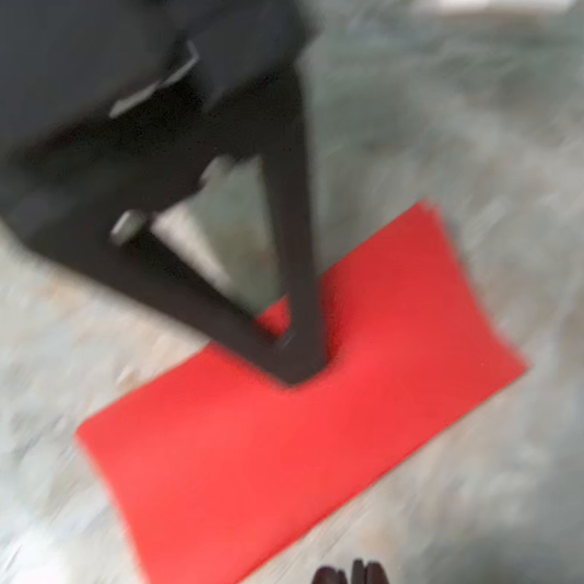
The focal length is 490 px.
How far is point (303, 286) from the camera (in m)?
0.13
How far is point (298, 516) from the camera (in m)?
0.13
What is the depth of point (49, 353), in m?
0.16
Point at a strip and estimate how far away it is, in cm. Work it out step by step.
Location: (269, 449)
Edges: (126, 529), (476, 300)
Span in pixels = sqrt((476 - 126)**2 + (529 - 300)**2) = 418 px
Actual span ~ 11.8 cm
Distance from the camera = focal length * actual span / span in pixels = 490 * 11.8 / 418 = 13.8 cm
